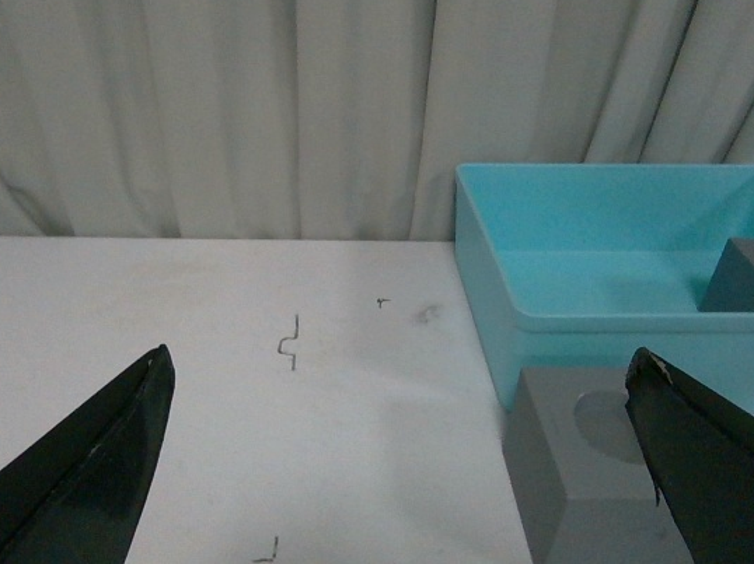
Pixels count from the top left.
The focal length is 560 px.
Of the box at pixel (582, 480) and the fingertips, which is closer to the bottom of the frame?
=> The box at pixel (582, 480).
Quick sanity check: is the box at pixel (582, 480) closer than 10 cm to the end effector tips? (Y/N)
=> N.
